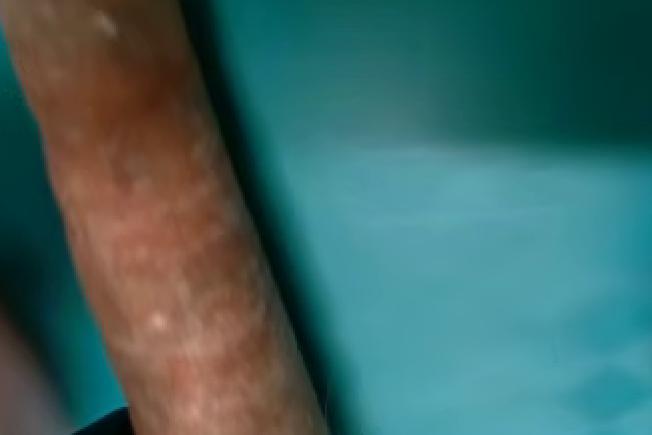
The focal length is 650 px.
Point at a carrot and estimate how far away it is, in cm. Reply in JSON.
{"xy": [171, 263], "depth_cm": 7.3}
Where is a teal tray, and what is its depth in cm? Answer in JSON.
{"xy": [608, 67], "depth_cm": 7.2}
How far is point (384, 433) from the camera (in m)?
0.117
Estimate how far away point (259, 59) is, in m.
0.073
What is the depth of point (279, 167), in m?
0.081
